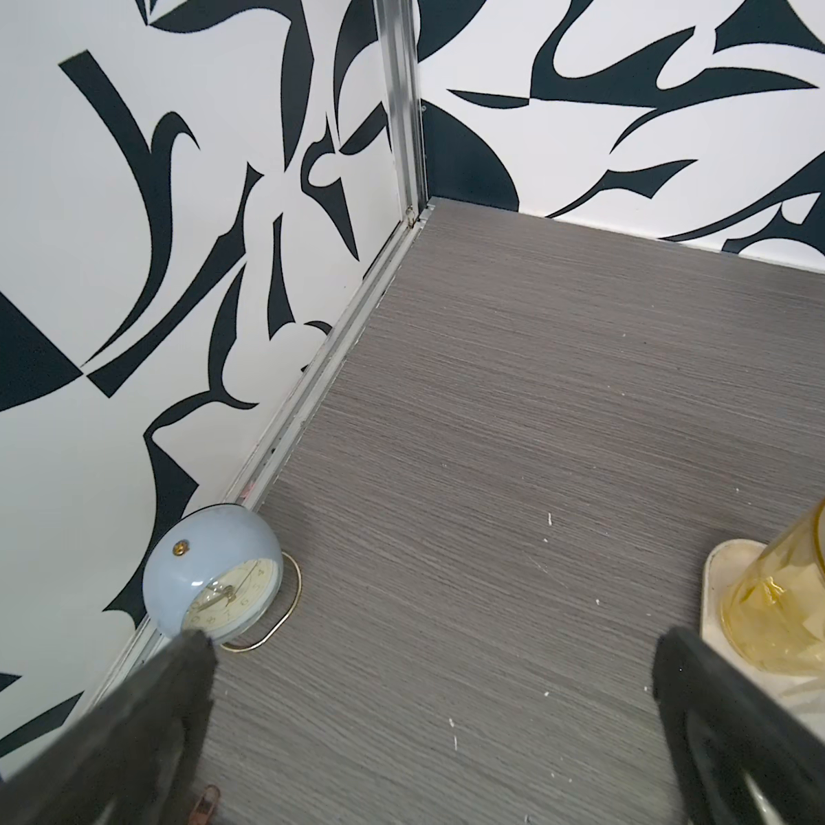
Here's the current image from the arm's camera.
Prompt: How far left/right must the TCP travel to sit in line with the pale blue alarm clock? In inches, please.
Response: 5.2 left

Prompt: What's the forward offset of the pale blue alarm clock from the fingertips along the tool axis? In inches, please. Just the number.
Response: 6.0

